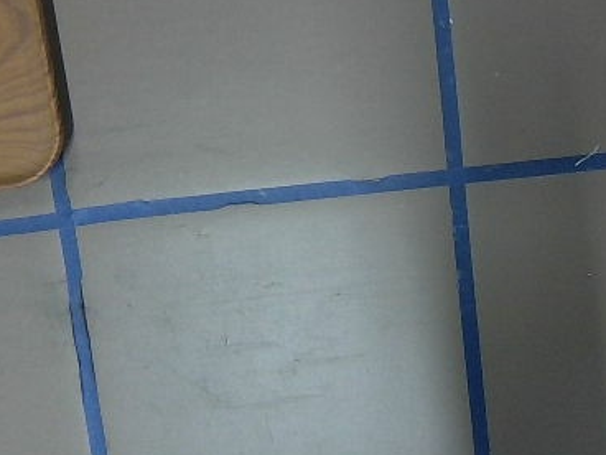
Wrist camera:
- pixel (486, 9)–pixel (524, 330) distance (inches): 7.7
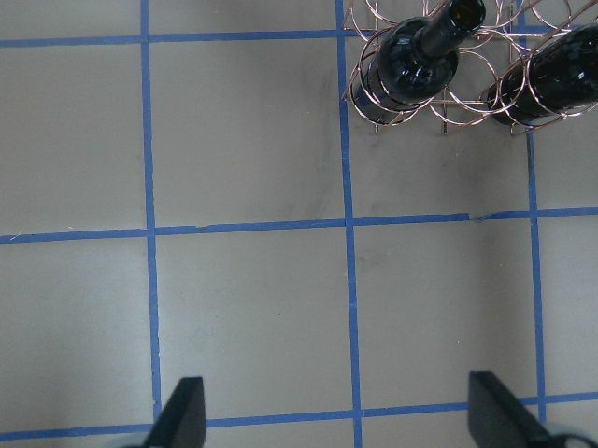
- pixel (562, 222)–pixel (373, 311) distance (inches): 10.6
